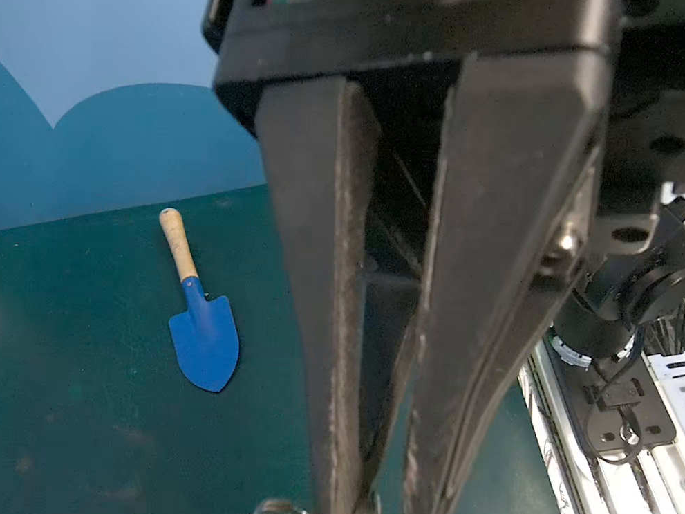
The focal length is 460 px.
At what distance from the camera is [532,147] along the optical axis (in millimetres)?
75

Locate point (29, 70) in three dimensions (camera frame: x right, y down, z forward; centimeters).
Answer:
(-30.7, -16.4, 52.2)

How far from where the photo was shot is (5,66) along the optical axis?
518 mm

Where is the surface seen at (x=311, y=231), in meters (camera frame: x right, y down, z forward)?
(-0.006, -0.003, 0.091)

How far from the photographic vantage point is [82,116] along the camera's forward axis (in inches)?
21.90

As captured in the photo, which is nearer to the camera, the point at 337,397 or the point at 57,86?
the point at 337,397

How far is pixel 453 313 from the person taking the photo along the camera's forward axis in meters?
0.080

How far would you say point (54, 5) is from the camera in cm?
49.0

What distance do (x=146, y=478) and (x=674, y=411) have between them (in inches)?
16.99

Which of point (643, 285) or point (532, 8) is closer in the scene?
point (532, 8)

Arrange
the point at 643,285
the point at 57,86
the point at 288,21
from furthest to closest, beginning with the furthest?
the point at 57,86 → the point at 643,285 → the point at 288,21

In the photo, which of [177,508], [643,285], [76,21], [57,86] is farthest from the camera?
[57,86]

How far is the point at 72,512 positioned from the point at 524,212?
41.7cm

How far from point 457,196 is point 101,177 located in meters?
0.608

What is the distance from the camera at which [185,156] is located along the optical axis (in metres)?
0.596

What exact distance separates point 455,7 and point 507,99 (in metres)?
0.018

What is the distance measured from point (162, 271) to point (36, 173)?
0.211 meters

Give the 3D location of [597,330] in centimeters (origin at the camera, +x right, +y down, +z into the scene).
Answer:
(19.4, 5.3, 33.9)

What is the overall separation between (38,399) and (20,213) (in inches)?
11.16

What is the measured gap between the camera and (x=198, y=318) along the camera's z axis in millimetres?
451

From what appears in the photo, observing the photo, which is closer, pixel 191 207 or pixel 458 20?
pixel 458 20

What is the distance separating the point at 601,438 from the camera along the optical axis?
33.3 cm

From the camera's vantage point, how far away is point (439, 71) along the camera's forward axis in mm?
84
